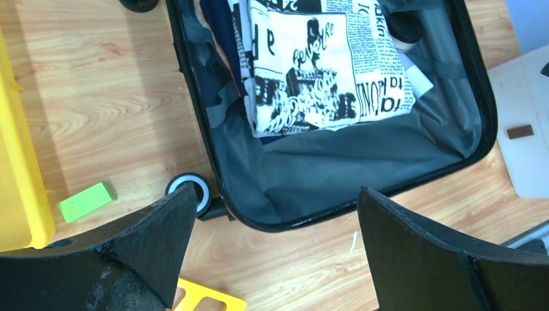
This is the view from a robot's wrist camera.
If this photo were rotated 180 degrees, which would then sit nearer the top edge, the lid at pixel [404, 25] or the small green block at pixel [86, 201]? the small green block
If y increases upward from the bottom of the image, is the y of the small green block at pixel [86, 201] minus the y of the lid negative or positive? negative
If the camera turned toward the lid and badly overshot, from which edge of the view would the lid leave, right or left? left
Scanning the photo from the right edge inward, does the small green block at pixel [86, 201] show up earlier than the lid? no
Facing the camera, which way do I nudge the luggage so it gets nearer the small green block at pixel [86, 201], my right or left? right
